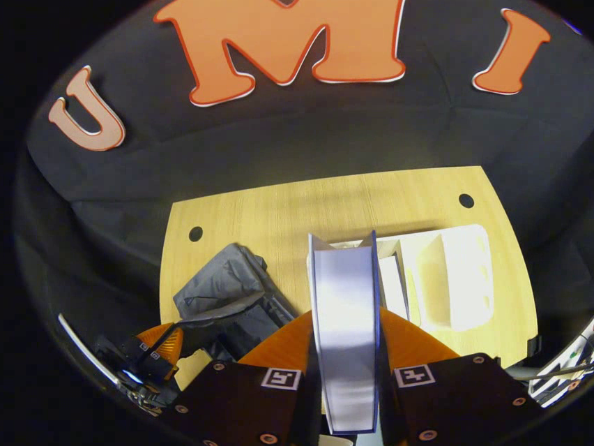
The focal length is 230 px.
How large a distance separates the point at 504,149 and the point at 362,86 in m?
0.52

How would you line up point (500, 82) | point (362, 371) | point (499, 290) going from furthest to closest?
point (499, 290)
point (500, 82)
point (362, 371)

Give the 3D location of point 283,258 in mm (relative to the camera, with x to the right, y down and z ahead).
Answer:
(-37, 105, 581)

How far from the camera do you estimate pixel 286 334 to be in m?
0.11

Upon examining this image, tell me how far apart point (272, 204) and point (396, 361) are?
2.029 feet

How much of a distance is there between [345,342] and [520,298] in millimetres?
660

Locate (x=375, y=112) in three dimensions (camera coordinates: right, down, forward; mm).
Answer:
(141, -244, 361)

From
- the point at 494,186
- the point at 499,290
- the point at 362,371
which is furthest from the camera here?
the point at 494,186

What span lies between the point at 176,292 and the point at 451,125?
0.91m

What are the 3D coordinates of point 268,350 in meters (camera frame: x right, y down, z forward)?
(-0.017, 0.071, 0.094)

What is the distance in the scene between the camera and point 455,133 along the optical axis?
1.308 feet

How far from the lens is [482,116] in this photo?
31.5 centimetres

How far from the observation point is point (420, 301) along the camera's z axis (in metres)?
0.45

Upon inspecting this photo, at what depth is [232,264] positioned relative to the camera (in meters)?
0.54

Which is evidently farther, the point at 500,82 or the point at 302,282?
the point at 302,282

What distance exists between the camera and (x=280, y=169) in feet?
1.96

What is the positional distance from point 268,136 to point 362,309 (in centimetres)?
43.6

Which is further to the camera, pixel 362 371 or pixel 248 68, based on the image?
pixel 248 68

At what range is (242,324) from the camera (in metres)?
0.49

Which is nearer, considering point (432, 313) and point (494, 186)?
point (432, 313)

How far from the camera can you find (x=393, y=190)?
1.963ft

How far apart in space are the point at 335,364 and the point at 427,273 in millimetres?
425

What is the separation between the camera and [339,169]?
60.0 centimetres
